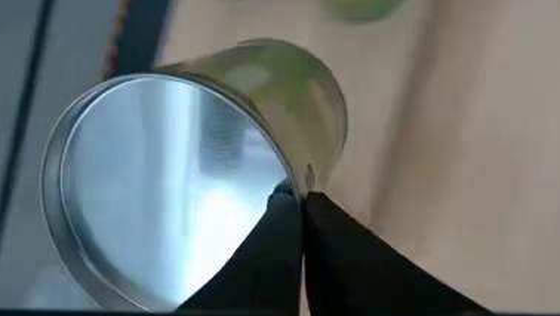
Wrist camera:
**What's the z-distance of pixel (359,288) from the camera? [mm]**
67 millimetres

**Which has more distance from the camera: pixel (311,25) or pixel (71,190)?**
pixel (311,25)

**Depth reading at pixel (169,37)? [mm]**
384 millimetres

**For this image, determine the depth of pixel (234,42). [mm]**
359 millimetres

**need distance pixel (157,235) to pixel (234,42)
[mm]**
251 millimetres

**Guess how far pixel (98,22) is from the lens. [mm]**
1537 millimetres

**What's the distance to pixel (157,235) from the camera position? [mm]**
133 millimetres

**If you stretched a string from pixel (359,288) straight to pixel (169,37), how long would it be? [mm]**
352 millimetres

